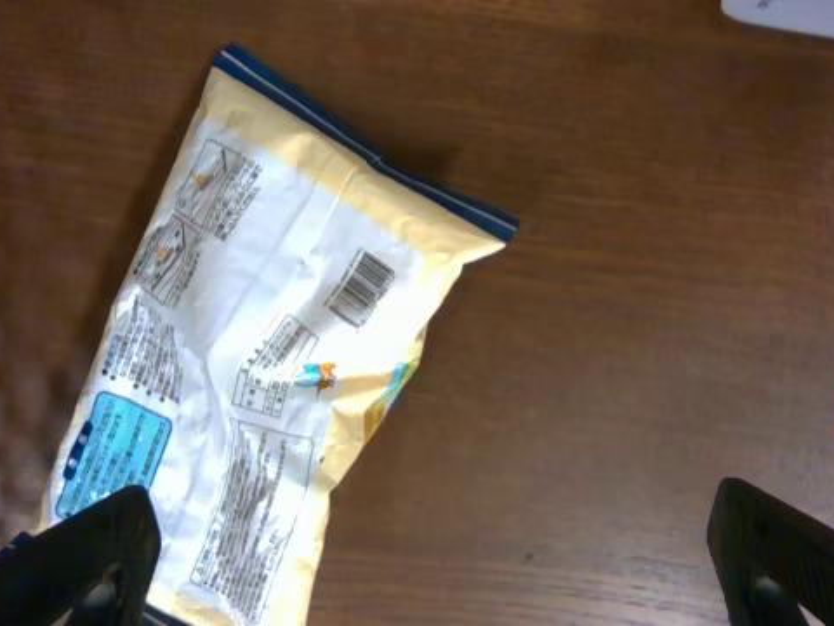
<question>my fingertips and the packet @ x=306, y=249, less than 0.3 metres apart?</question>
<answer>Yes</answer>
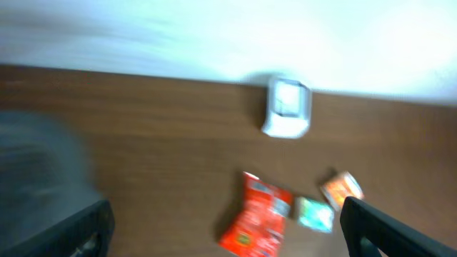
<question>my fingertips and the orange-red snack packet @ x=251, y=239, less than 0.24 metres apart?</question>
<answer>No</answer>
